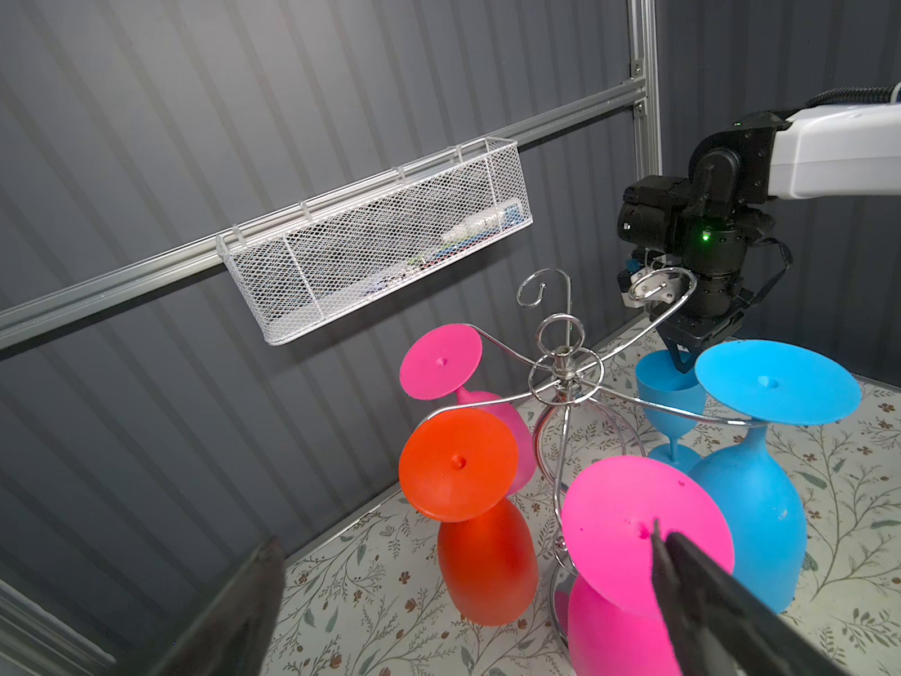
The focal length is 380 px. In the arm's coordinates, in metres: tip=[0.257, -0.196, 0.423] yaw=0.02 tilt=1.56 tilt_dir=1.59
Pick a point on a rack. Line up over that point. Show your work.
Rack: pixel (309, 271)
Going straight down, the gripper lands: below the picture
Gap right in the picture ~ -0.180 m
Gap up in the picture ~ 0.355 m
Picture right, in the arm's axes = (cos(yaw), sin(yaw)) = (cos(0.02), sin(0.02)) = (1.000, 0.020)
Picture up, in the arm's axes = (-sin(yaw), cos(yaw)) = (-0.020, 1.000)
Move = gap right * picture right + gap up * picture up = -0.180 * (1.000, 0.020) + 0.355 * (-0.020, 1.000) = (-0.187, 0.351) m
New position = tip + move = (0.257, -0.196) + (-0.187, 0.351) = (0.070, 0.155) m
Distance to move = sqrt((-0.187)**2 + 0.351**2) = 0.398 m
Lined up before the move (within 0.02 m)? 0.398 >= 0.02, so no
